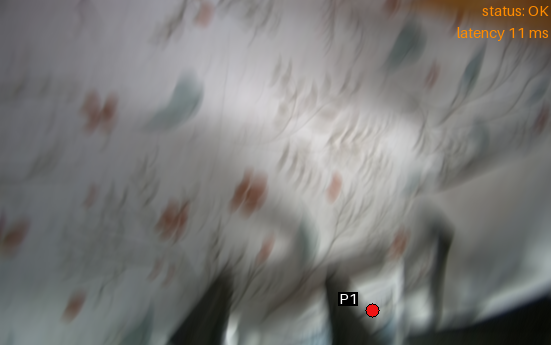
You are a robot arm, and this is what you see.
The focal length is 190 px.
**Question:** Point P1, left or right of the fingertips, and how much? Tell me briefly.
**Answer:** About 2.2 inches right, I think.

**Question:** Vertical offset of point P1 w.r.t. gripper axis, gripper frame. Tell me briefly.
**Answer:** Around 1.1 inches down, I think.

